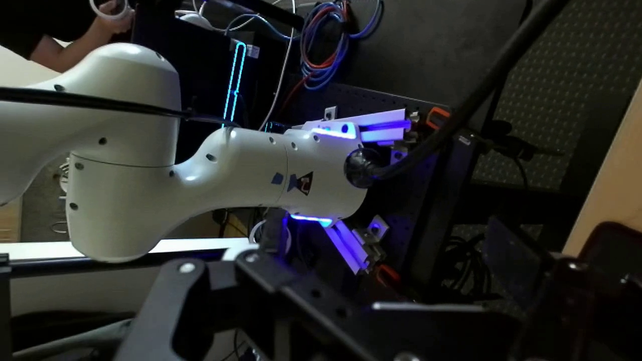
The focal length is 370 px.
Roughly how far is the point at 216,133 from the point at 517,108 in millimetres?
1102

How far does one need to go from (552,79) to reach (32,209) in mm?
3280

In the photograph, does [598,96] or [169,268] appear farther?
[598,96]

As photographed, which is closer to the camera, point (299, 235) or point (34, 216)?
point (299, 235)

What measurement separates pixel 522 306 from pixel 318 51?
760 millimetres

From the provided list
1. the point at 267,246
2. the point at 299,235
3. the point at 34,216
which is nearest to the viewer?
the point at 267,246

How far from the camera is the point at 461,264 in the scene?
0.697m

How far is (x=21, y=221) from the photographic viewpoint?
8.781ft

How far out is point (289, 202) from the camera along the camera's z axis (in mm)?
533

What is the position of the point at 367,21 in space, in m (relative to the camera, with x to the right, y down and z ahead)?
(0.086, -0.298, 0.682)

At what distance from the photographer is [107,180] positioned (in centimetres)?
39.4

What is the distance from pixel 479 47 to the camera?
49.7 cm

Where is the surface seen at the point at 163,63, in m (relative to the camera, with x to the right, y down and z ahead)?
(-0.176, -0.133, 0.411)

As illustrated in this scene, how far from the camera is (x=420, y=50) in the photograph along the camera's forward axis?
579 mm

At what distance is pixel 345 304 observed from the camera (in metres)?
0.088

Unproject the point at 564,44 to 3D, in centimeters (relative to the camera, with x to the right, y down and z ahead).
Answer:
(74.1, -41.9, 112.2)

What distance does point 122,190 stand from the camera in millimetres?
400

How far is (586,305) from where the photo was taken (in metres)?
0.091

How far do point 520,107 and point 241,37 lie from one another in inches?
36.19

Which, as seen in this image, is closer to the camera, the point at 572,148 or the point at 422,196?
the point at 422,196

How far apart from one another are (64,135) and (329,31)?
575 mm

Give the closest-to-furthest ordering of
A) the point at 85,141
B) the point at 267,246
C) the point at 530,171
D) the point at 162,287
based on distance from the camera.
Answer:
the point at 162,287 → the point at 267,246 → the point at 85,141 → the point at 530,171

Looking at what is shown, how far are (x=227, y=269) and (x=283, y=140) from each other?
16.47 inches
